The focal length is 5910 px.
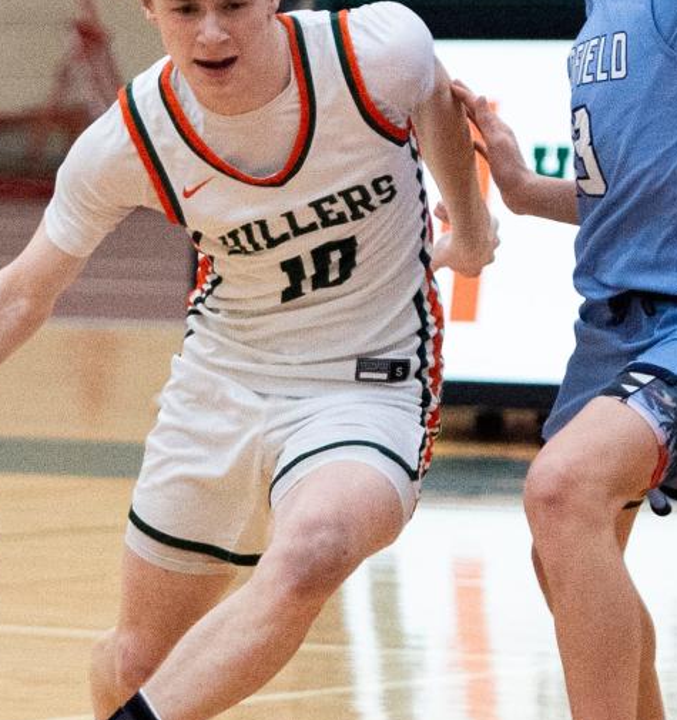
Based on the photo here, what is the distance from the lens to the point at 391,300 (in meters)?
8.90

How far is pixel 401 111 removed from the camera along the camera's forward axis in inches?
348

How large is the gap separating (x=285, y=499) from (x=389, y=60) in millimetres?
759

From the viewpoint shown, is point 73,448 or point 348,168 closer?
point 348,168

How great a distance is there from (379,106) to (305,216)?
0.70 ft

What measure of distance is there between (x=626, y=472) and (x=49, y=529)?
752cm

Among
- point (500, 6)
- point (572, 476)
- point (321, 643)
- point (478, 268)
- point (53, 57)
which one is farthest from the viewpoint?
point (53, 57)

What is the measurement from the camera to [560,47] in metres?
17.8

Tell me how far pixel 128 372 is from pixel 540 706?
10746mm

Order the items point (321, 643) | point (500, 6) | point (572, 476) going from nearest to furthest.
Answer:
point (572, 476) → point (321, 643) → point (500, 6)

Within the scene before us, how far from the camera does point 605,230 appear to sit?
850 centimetres

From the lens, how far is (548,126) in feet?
58.2

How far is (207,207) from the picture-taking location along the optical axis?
8.77 metres

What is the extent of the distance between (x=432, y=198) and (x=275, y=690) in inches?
239

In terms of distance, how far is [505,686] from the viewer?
37.9 feet

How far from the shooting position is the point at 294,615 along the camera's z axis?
8.17 m

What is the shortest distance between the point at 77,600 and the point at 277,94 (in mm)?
4815

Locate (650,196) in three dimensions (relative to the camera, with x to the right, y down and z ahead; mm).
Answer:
(442, -232, 8366)

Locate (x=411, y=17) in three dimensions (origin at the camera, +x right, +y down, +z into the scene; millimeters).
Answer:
(111, -520, 8973)

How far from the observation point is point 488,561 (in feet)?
47.5

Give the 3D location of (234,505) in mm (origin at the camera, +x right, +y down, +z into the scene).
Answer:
(-154, 215, 8746)

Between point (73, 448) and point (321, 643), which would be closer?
point (321, 643)

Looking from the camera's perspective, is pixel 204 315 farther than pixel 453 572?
No
